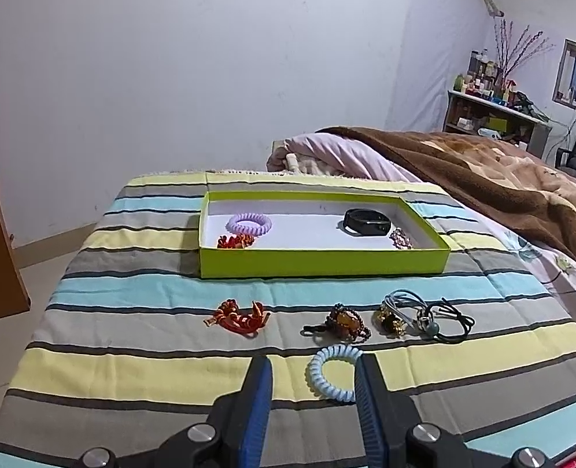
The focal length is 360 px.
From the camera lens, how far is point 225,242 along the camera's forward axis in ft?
1.257

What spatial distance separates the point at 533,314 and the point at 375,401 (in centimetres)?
36.4

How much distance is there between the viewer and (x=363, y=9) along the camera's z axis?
5.213 ft

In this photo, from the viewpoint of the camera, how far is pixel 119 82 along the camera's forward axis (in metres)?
1.141

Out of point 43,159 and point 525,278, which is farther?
point 43,159

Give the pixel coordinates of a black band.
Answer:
[366,221]

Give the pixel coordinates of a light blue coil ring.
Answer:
(333,372)

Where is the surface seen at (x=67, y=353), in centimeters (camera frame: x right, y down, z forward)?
(-18.4, 9.2, 24.1)

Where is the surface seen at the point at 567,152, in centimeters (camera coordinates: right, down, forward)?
(197.1, -65.4, 192.2)

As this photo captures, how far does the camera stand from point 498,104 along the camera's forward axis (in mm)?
2106

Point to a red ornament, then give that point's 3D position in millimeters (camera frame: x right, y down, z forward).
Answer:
[240, 319], at (-42, 73, 300)

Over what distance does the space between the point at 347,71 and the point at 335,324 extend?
5.744ft

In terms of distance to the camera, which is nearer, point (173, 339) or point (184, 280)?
point (173, 339)

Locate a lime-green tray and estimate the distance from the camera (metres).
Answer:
[322, 269], 0.365 metres

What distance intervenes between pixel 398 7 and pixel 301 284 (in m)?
2.033

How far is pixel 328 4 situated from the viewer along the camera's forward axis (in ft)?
4.823

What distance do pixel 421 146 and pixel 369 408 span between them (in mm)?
969

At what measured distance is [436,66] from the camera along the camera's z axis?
6.985ft

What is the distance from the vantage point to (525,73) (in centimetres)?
214.3

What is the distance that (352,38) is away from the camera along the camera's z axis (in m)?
1.647

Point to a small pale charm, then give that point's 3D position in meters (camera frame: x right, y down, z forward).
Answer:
(399, 239), at (0.147, 0.005, 0.454)

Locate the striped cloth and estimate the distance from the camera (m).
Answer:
(132, 372), 0.237 m

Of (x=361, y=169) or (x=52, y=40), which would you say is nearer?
(x=361, y=169)
